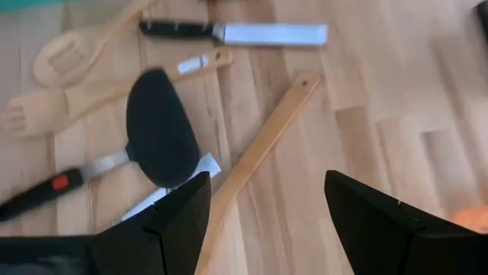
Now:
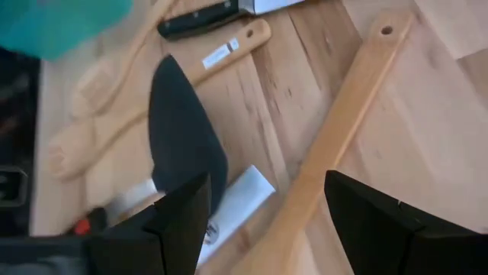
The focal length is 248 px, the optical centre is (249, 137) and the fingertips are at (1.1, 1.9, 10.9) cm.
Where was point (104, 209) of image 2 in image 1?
[79, 171]
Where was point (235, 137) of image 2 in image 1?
[197, 130]
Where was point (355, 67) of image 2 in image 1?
[283, 102]
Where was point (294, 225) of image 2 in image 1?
[230, 194]
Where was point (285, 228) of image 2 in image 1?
[224, 195]
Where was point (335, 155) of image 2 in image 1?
[261, 154]
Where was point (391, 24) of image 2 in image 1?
[308, 80]
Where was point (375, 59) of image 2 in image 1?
[295, 100]
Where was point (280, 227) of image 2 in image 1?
[222, 194]
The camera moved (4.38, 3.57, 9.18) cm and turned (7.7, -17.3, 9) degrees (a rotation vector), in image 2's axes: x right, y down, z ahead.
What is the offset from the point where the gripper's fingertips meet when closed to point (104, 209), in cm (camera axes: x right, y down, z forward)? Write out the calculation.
Same point in image 1: (79, 171)
Lens distortion: small
With the camera's turn undone = (79, 171) rotated by (-7.7, 17.3, -9) degrees = (178, 217)
Disparity in x = 178 - 104 = 74 px
Pixels from centre = 178 - 249 = -71 px
Depth = (focal length · move right - pixels from centre · move ahead) / disparity = (248 · 4.38 - (-71) · 9.18) / 74 = (1086.24 - (-651.78)) / 74 = 1738.02 / 74 = 23.5 cm
Right of the camera ≈ -13.9 cm
Down from the camera ≈ 7.0 cm
Offset = (right, down, depth) - fingertips = (-13.9, 7.0, 23.5) - (1.1, 1.9, 10.9) = (-15.0, 5.1, 12.6) cm
Between the fingers? no
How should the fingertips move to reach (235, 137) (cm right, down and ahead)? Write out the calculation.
Same point in image 1: (197, 130)
Lens distortion: small
With the camera's turn undone = (197, 130) rotated by (-7.7, 17.3, -9) degrees = (275, 166)
Disparity in x = 275 - 235 = 40 px
Pixels from centre = 275 - 249 = 26 px
Depth = (focal length · move right - pixels from centre · move ahead) / disparity = (248 · 4.38 - 26 · 9.18) / 40 = (1086.24 - 238.68) / 40 = 847.56 / 40 = 21.2 cm
Right of the camera = (x - centre x) · depth / focal length = (235 - 249) · 21.2 / 248 = -1.2 cm
Down from the camera = (y - centre y) · depth / focal length = (137 - 137) · 21.2 / 248 = 0.0 cm
Offset = (right, down, depth) - fingertips = (-1.2, 0.0, 21.2) - (1.1, 1.9, 10.9) = (-2.3, -1.9, 10.3) cm
Between the fingers? no
